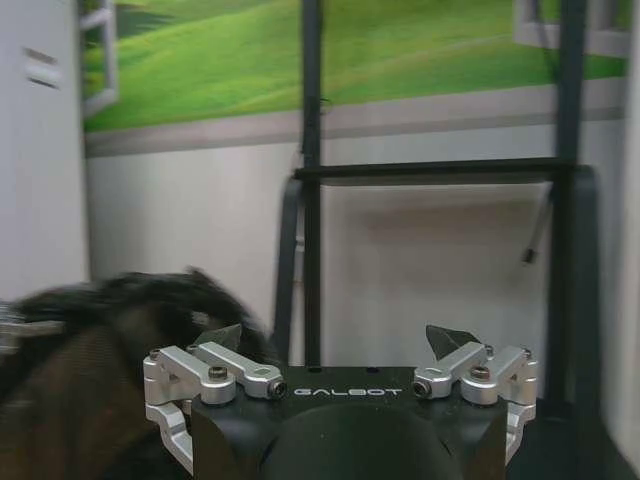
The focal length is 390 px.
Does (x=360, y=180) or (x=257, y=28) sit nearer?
(x=360, y=180)

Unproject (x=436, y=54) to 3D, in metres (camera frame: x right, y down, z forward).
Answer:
(0.285, -0.442, 0.911)

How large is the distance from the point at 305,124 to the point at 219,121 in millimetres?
371

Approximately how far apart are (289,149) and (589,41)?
709 millimetres

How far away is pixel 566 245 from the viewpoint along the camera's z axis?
0.738 meters

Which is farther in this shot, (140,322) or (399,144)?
(399,144)

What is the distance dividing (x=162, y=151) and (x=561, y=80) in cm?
106.7

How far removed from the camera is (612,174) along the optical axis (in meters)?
0.803

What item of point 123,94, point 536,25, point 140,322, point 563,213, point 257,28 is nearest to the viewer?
point 140,322

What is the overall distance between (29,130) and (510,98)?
1.088 m

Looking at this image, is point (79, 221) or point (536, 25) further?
point (79, 221)

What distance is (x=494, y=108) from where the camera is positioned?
878mm

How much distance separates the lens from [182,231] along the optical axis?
1.229 m

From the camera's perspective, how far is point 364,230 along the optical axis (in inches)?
39.90

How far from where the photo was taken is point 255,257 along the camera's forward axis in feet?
3.736

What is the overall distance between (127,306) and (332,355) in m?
0.821

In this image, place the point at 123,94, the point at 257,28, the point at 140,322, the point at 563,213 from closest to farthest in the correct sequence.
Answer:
1. the point at 140,322
2. the point at 563,213
3. the point at 257,28
4. the point at 123,94

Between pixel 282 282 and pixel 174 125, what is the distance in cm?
71.1

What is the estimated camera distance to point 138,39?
48.09 inches

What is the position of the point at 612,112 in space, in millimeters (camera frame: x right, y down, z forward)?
(611, -268, 797)

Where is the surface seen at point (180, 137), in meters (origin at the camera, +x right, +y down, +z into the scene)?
(-0.412, -0.324, 1.198)

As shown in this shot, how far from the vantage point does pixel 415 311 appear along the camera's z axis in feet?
3.230

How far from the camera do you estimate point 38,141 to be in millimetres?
904
